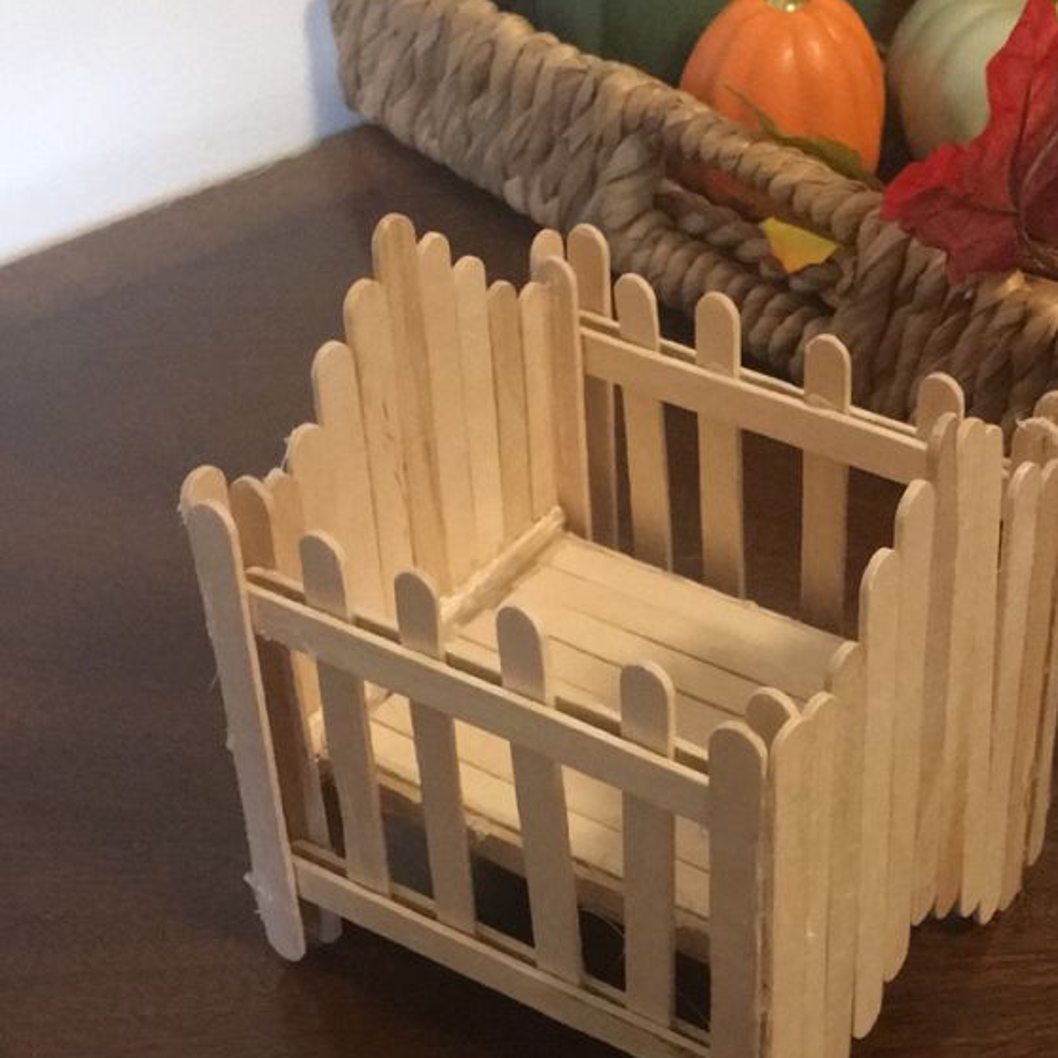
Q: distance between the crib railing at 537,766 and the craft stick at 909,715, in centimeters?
~7.6 cm
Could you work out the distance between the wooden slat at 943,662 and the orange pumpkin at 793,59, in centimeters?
~26.5 cm
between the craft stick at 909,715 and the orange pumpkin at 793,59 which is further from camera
The orange pumpkin
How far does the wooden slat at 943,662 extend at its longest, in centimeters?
~11.1 cm
